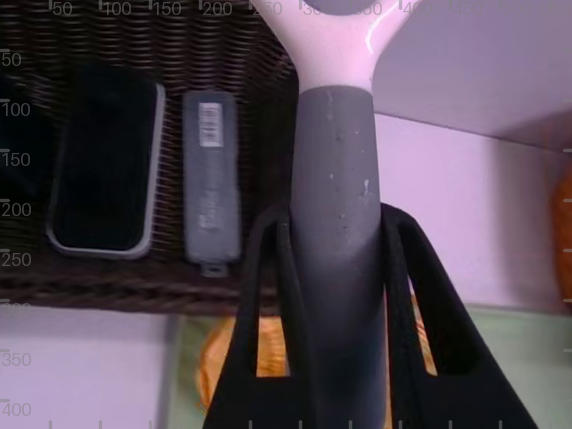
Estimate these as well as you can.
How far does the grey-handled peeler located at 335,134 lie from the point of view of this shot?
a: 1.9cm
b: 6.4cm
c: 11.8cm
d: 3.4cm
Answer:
c
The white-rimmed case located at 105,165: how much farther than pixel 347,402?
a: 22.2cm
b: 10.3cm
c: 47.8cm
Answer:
a
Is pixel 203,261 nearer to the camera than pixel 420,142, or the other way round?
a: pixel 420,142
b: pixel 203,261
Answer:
b
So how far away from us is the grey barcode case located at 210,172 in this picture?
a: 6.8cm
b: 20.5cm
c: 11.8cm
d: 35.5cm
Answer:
d
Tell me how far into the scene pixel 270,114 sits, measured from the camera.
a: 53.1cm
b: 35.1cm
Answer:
b
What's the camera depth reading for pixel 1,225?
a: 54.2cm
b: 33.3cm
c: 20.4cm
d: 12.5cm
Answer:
b
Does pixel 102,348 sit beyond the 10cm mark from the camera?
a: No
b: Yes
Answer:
b
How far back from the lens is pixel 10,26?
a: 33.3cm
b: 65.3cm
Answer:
a
